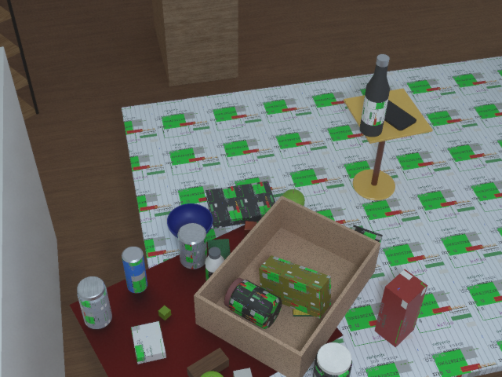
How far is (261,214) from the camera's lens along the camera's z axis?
6.746 ft

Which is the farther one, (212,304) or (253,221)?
(253,221)

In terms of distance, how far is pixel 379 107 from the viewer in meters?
1.84

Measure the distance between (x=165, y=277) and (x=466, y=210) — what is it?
0.89 metres

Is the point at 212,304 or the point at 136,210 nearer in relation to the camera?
the point at 212,304

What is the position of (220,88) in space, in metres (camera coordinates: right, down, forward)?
(-0.145, -0.481, 3.488)

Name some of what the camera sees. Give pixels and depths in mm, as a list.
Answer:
- jar (94, 302): 1729 mm
- bottle (376, 100): 1824 mm

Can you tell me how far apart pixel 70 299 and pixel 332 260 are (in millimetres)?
1104

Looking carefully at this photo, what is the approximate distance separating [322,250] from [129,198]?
120.7cm

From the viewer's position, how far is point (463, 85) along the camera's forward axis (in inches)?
99.51

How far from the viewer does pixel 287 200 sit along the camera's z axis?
6.443 feet

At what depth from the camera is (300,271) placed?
179.2 centimetres

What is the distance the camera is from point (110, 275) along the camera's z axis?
2697mm

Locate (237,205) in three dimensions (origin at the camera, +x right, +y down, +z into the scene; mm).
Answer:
(-39, 48, 2080)

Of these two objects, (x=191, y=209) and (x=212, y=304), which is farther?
(x=191, y=209)

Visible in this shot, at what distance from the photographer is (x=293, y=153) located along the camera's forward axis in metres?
2.27

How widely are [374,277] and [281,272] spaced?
0.959 ft

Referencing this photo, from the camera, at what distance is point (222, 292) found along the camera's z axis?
1871mm
